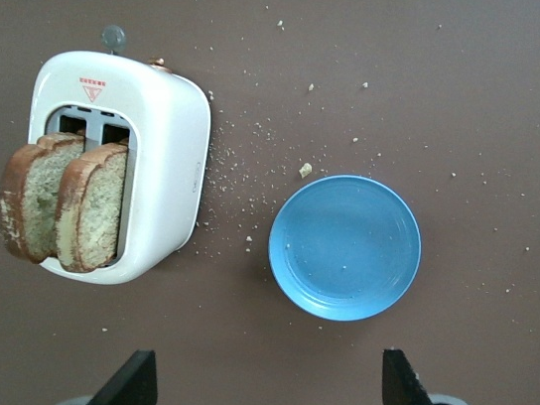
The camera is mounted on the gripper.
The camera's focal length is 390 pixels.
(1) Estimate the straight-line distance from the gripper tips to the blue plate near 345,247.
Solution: about 36.5 cm
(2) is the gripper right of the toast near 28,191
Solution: yes
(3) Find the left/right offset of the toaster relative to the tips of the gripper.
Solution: left by 15.1 cm
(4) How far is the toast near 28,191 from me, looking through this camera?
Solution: about 30.0 cm
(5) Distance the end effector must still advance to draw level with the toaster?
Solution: about 19.1 cm
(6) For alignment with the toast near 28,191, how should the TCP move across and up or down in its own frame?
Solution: left by 20.0 cm and up by 6.7 cm
